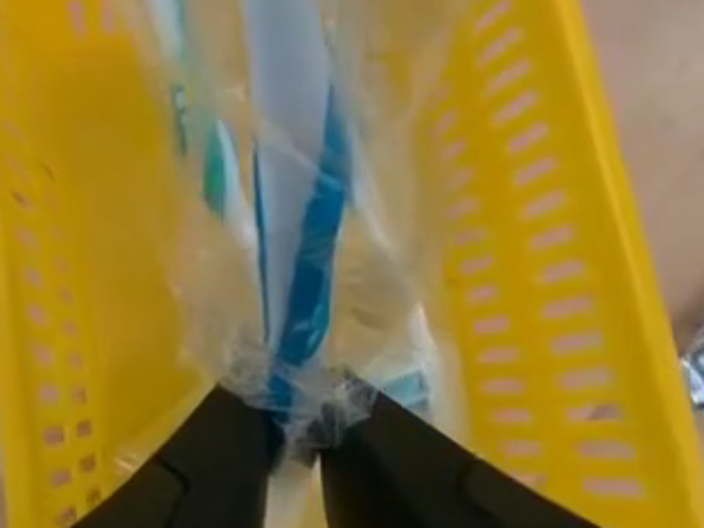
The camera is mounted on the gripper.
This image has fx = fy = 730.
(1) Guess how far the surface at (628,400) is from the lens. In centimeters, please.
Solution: 13.5 centimeters, roughly.
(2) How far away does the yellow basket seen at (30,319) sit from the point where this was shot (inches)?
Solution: That's 4.1 inches.
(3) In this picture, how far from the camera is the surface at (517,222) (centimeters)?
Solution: About 14.9 centimeters.
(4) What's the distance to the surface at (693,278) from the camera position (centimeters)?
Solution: The camera is 20.4 centimeters from the surface at (693,278).
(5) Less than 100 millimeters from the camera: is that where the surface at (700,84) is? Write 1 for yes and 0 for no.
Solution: 0
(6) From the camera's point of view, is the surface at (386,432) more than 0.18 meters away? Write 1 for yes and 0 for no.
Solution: 0
